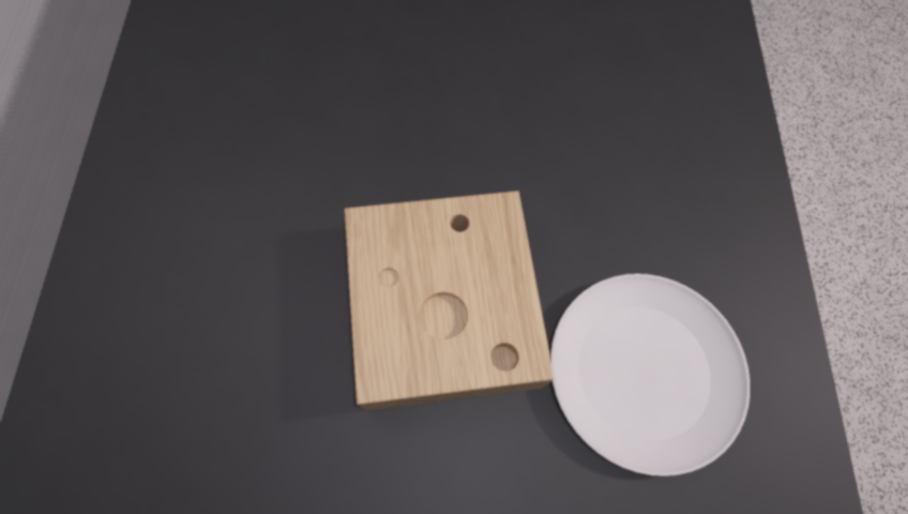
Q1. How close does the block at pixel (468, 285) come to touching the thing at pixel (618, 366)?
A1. approximately 0.006 m

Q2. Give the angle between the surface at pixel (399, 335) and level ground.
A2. approximately 0°

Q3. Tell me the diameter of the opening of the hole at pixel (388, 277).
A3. approximately 0.014 m

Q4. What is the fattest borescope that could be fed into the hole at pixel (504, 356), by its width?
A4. approximately 0.019 m

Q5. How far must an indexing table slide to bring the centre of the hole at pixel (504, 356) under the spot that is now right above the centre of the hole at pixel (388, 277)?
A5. approximately 0.096 m

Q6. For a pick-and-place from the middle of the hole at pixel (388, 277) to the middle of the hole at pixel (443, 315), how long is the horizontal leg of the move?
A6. approximately 0.047 m

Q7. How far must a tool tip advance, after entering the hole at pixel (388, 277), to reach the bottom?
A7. approximately 0.003 m

